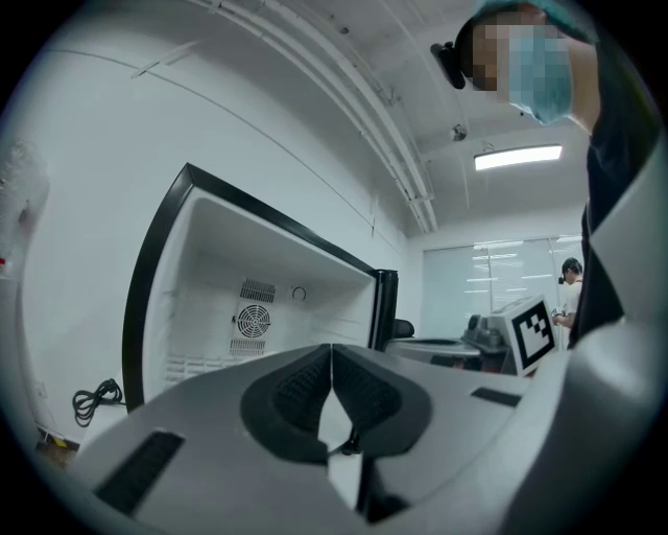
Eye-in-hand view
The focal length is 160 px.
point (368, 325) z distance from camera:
34.5 centimetres
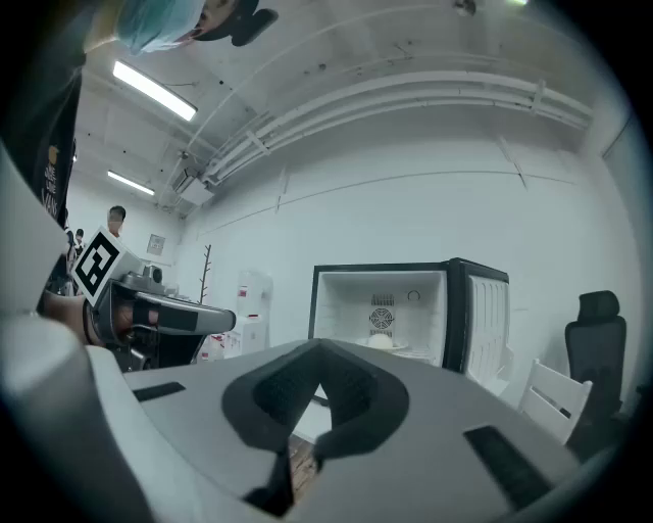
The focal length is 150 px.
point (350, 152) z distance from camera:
143.0 centimetres
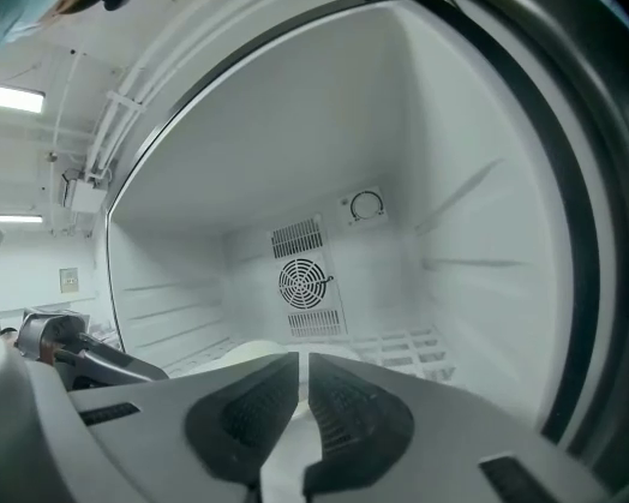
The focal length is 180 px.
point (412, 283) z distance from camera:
23.3 centimetres
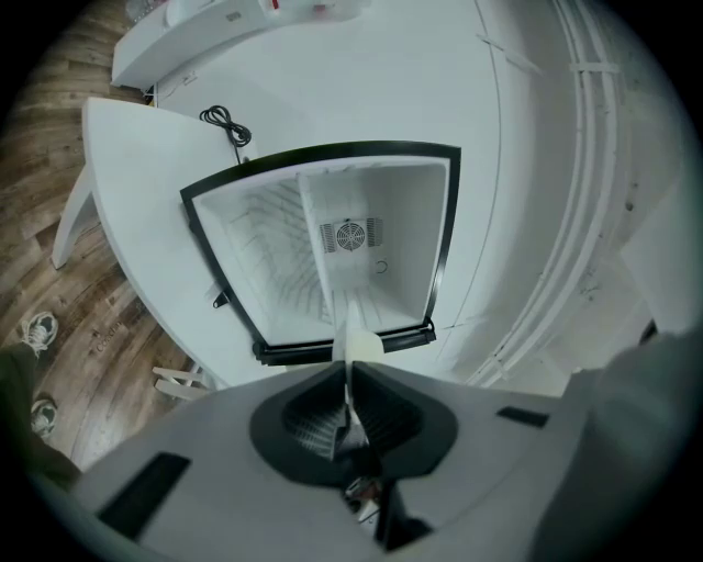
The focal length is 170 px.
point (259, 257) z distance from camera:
40.4 centimetres
